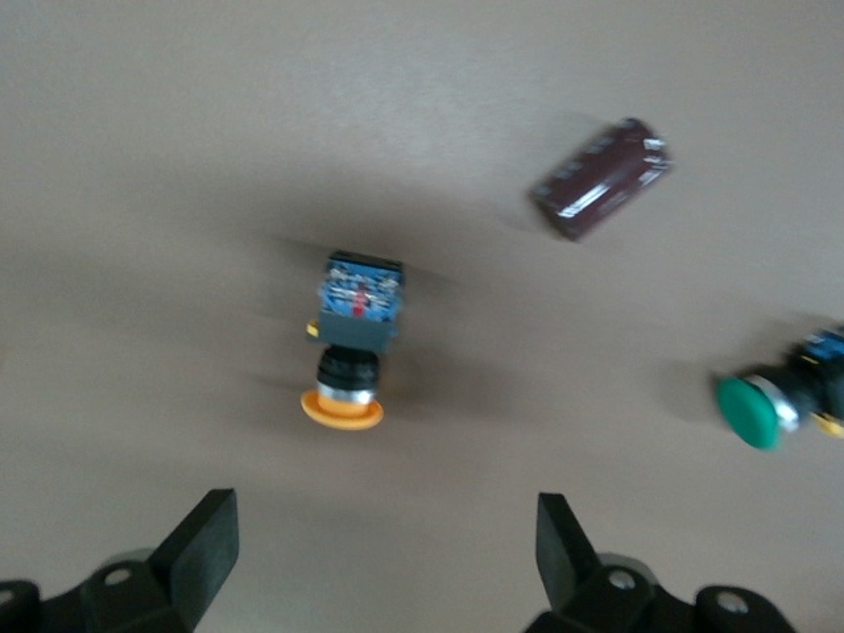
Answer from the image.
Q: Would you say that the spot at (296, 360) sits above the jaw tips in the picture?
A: yes
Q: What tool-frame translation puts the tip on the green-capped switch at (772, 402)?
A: 17.8 cm right / 1.0 cm up / 7.9 cm forward
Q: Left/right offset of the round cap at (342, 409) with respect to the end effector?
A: 2.7 cm left
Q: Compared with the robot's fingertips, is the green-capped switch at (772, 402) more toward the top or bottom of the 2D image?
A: top
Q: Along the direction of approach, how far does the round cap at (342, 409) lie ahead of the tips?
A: approx. 7.4 cm
